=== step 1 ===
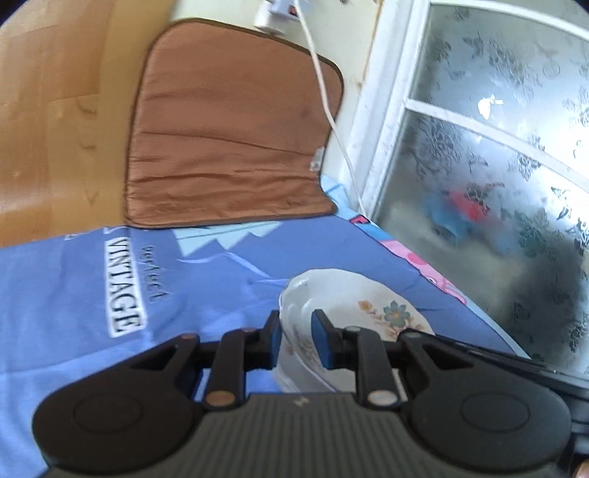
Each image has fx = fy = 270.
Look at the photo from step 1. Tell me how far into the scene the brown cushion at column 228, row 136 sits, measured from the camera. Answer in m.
Looks like 0.400 meters.
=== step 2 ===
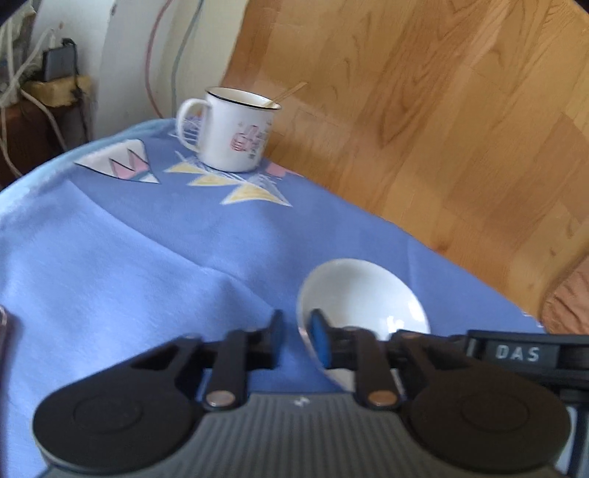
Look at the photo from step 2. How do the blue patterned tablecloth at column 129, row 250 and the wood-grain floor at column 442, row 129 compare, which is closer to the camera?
That's the blue patterned tablecloth.
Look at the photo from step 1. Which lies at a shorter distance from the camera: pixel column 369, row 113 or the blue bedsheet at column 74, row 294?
The nearer one is the blue bedsheet at column 74, row 294.
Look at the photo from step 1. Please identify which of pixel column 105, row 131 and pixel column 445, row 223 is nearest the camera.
Pixel column 105, row 131 is closer.
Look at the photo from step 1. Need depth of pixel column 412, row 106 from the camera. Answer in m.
Somewhere near 0.479 meters.
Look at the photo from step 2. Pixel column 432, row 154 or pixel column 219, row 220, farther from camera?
Pixel column 432, row 154, I'd say.
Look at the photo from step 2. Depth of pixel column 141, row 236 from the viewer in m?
Around 0.179 meters.
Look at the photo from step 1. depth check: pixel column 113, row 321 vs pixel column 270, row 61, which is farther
Probably pixel column 270, row 61.
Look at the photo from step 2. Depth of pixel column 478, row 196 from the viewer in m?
Somewhere near 0.358 meters.
